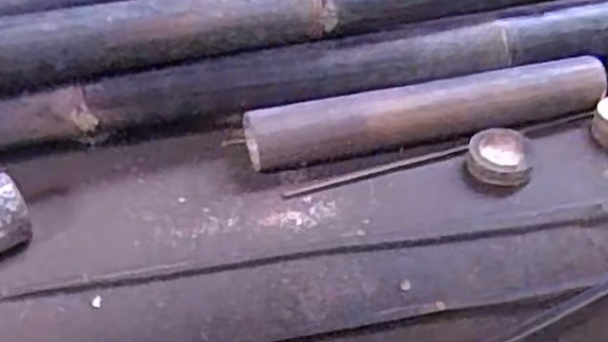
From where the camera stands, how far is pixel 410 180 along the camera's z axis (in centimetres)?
88.4

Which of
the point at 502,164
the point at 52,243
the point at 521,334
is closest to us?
the point at 521,334

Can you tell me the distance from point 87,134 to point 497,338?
19.11 inches

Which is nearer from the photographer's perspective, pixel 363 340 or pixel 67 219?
pixel 363 340

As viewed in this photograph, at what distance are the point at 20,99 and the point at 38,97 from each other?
0.017 meters

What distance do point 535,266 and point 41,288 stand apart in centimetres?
49.1

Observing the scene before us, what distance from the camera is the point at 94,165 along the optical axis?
889mm

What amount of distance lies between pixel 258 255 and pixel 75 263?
0.178 meters

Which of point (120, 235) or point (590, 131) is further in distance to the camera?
point (590, 131)

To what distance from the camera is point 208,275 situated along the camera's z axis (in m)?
0.766

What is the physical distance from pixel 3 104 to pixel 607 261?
64.7 centimetres

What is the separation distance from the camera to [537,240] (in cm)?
80.7

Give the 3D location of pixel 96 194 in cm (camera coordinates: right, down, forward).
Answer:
(-22.3, 2.6, 85.0)

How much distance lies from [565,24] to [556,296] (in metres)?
0.390

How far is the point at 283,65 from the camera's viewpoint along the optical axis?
883 millimetres

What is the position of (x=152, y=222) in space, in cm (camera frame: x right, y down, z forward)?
(-15.8, 5.4, 82.1)

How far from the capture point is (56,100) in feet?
2.734

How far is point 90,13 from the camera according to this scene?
79.6cm

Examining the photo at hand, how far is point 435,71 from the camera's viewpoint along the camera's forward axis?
0.918 meters

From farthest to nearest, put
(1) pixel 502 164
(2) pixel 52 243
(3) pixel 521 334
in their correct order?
1. (1) pixel 502 164
2. (2) pixel 52 243
3. (3) pixel 521 334

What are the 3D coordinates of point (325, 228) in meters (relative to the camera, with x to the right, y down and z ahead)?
(0.023, 0.061, 0.805)

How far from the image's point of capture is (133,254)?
0.791 metres

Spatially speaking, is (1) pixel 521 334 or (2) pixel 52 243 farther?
(2) pixel 52 243
